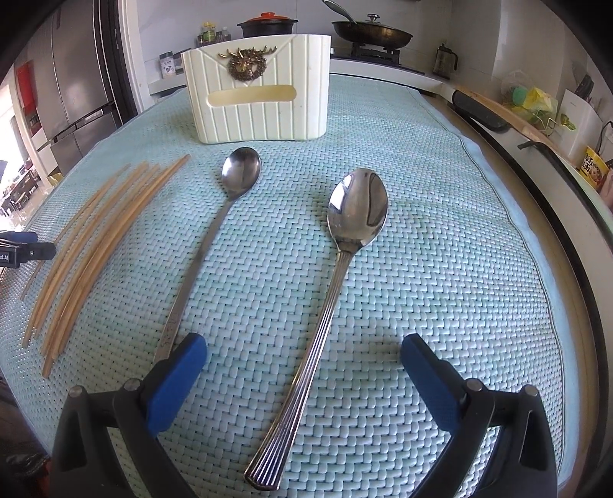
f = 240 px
Query: Quick one: the ribbed spoon at <337, 291> or the slim spoon at <241, 171>, which is farther out from the camera? Answer in JSON.
Result: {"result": "slim spoon"}
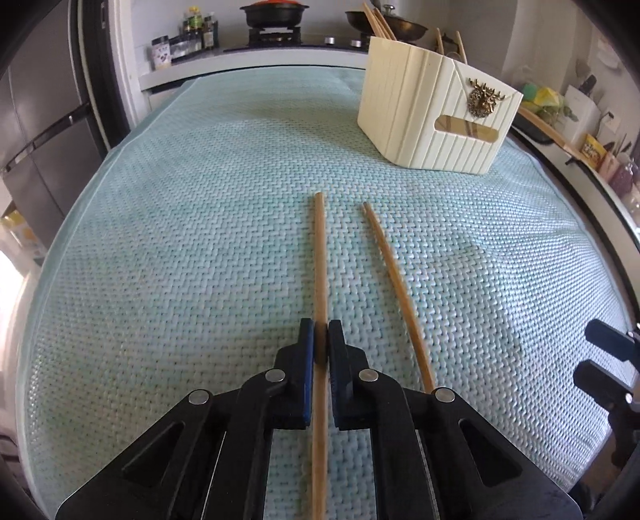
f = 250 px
Query: Quick one: the teal woven mat at <180, 240> or point <214, 115>, which is farther out from the camera? Answer in JSON.
Result: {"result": "point <214, 115>"}
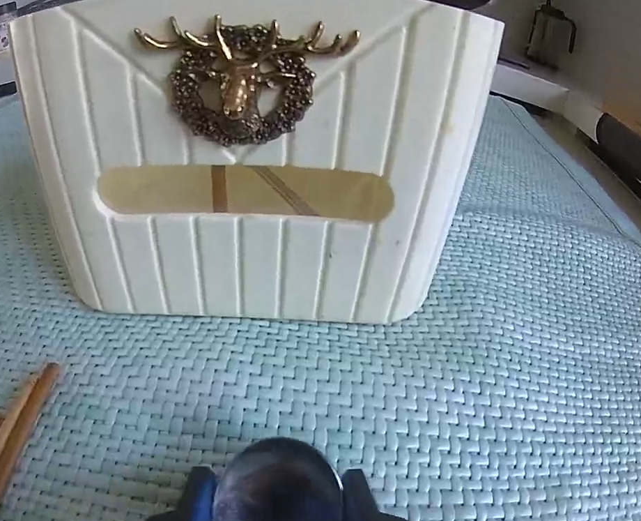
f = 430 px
Query: Quick one: the metal spoon at <278, 511> or the cream utensil holder at <248, 175>, which is farther out from the camera? Answer in JSON.
Result: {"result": "cream utensil holder"}
